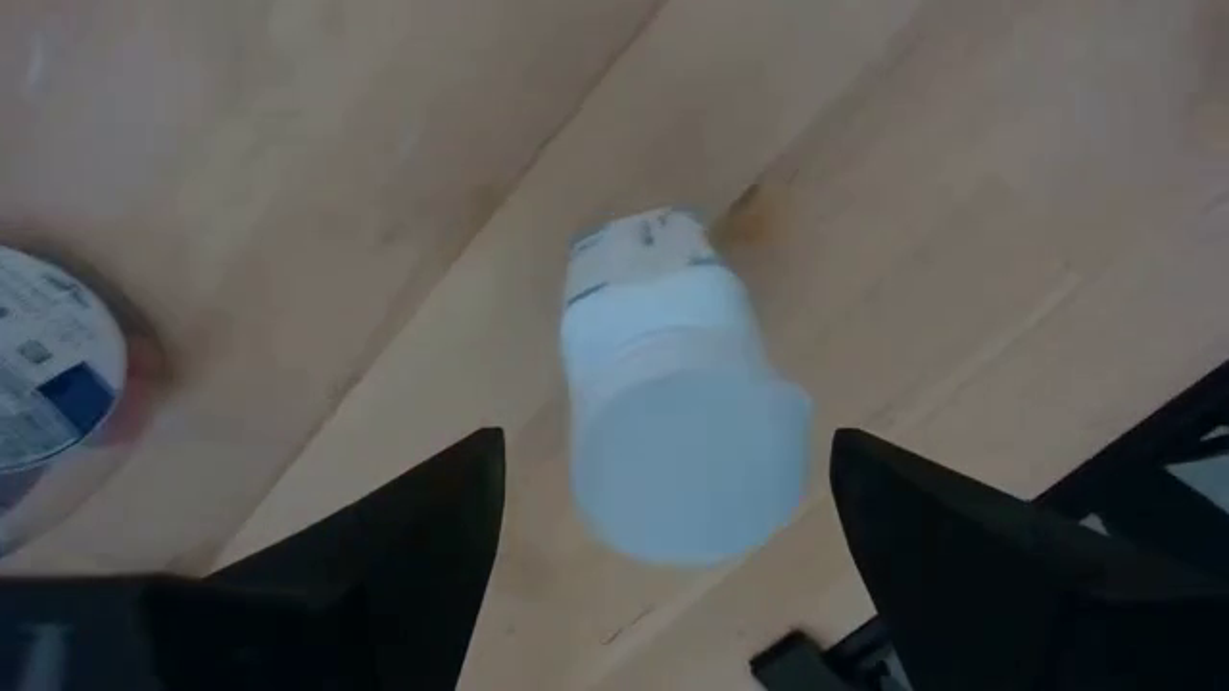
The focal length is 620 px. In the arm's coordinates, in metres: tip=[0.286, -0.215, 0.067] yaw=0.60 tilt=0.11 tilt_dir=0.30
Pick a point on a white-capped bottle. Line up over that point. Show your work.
White-capped bottle: pixel (676, 432)
Going straight down, the gripper lands at: (676, 459)
Gap right in the picture ≈ -0.002 m
Gap up in the picture ≈ 0.010 m
Picture right, in the arm's axes = (cos(yaw), sin(yaw)) = (cos(0.60), sin(0.60)) = (0.825, 0.565)
Picture up, in the arm's axes = (-sin(yaw), cos(yaw)) = (-0.565, 0.825)
Move = gap right * picture right + gap up * picture up = -0.002 * (0.825, 0.565) + 0.010 * (-0.565, 0.825) = (-0.007, 0.007) m
Target = tip + move = (0.286, -0.215) + (-0.007, 0.007) = (0.279, -0.208) m
Distance to move = sqrt((-0.007)^2 + 0.007^2) = 0.010 m
Lined up before the move (within 0.02 m)? 0.010 < 0.02, so yes
